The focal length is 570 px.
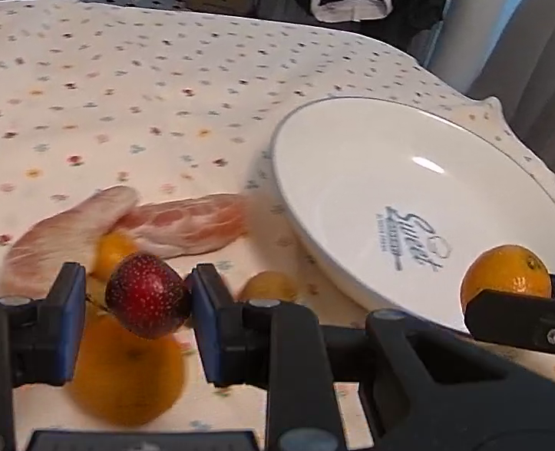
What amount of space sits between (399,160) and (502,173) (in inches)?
3.06

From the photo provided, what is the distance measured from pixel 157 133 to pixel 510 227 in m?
0.24

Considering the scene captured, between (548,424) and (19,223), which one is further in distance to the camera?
(19,223)

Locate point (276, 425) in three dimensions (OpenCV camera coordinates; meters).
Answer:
(0.001, 0.026, 0.071)

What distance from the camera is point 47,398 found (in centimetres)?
20.0

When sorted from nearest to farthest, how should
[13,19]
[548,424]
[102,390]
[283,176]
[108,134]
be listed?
[548,424] < [102,390] < [283,176] < [108,134] < [13,19]

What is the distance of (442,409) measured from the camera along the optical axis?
72mm

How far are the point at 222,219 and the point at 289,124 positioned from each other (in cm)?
8.4

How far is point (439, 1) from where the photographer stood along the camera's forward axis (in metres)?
1.17

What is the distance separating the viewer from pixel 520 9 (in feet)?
3.92

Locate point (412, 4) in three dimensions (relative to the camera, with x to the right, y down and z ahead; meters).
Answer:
(0.316, -0.468, 1.174)

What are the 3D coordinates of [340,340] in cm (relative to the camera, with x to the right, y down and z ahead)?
(1.2, 2.2, 10.8)

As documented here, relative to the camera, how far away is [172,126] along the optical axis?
14.37 inches

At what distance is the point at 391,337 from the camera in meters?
0.10

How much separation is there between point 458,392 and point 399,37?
125.8 cm

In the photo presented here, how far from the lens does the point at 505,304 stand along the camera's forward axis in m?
0.20

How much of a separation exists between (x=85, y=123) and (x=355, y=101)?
0.18m

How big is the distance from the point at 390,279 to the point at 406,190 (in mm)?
86

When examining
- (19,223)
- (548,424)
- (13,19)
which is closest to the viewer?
(548,424)

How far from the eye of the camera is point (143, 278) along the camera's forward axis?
5.58 inches

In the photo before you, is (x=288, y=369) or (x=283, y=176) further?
(x=283, y=176)

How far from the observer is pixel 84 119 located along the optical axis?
33.8 cm

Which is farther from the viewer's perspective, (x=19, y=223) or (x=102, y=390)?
(x=19, y=223)
